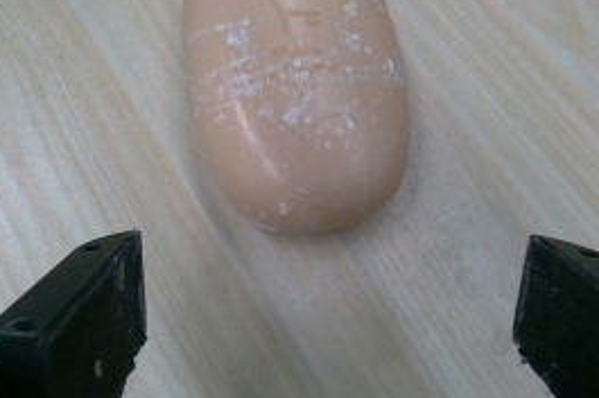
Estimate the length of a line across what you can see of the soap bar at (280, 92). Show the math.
Actual size: about 5.7 cm
Endpoints: (191, 92), (407, 92)
Apparent size = 407 - 191 = 216 px
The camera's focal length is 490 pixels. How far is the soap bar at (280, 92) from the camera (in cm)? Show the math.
Depth = focal length * actual size / apparent size = 490 * 5.7 / 216 = 12.9 cm
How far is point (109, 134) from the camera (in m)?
0.146
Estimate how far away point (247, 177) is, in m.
0.122
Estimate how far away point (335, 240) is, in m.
0.143
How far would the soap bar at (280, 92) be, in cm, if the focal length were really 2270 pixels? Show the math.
Depth = focal length * actual size / apparent size = 2270 * 5.7 / 216 = 59.9 cm
